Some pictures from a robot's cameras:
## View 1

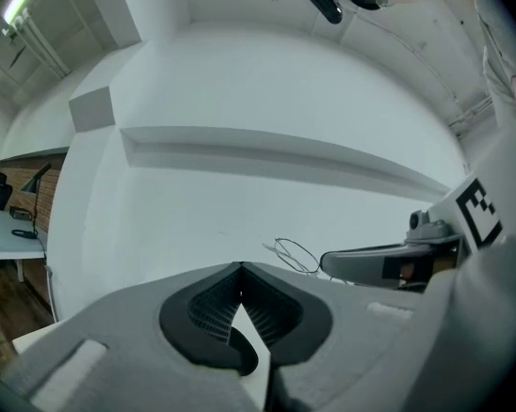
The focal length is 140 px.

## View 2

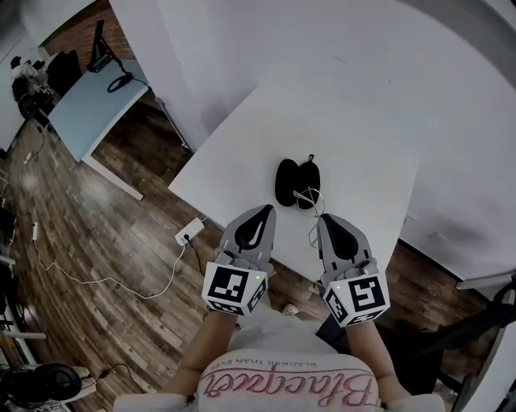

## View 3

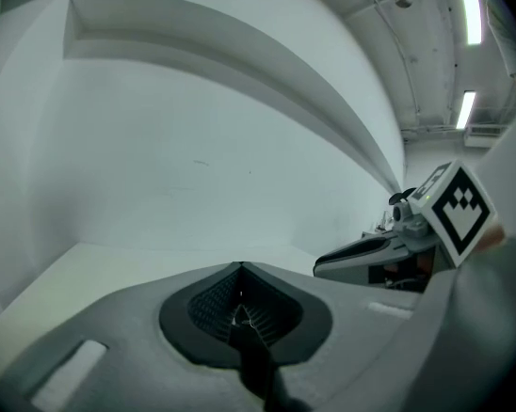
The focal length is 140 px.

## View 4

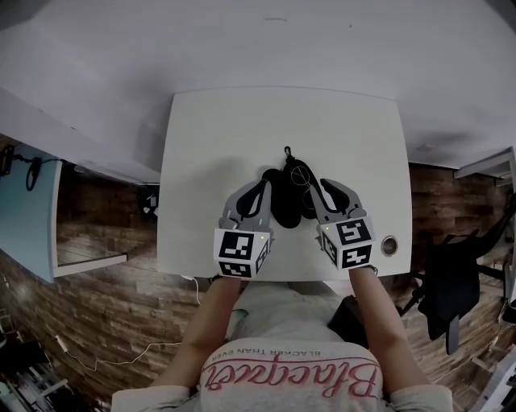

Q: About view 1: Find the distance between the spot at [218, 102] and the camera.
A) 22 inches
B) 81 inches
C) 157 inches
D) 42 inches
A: A) 22 inches
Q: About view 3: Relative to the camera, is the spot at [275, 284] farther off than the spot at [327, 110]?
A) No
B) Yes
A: A) No
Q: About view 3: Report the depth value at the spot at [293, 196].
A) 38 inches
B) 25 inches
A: B) 25 inches
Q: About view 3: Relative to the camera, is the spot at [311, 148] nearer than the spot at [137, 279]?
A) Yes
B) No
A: B) No
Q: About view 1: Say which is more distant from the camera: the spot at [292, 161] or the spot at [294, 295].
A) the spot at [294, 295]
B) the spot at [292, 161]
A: B) the spot at [292, 161]
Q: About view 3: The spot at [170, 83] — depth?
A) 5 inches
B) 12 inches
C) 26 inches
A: B) 12 inches
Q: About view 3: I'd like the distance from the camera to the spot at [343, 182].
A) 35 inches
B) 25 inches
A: A) 35 inches
